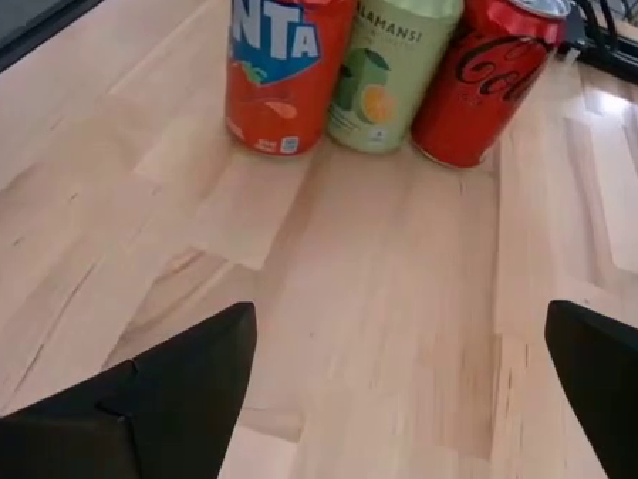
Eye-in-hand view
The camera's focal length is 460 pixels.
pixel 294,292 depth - 25.2 centimeters.
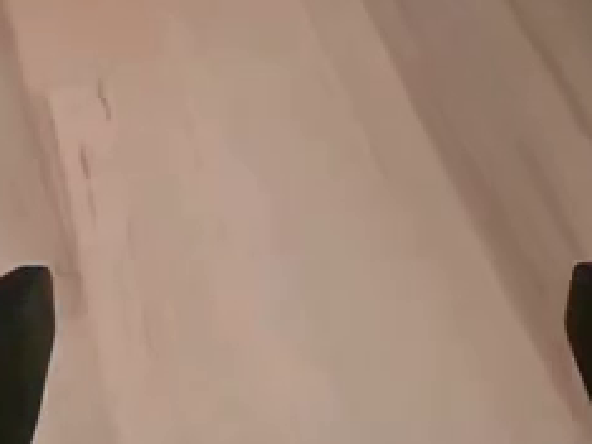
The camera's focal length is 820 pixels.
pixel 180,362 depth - 21.2 centimeters.
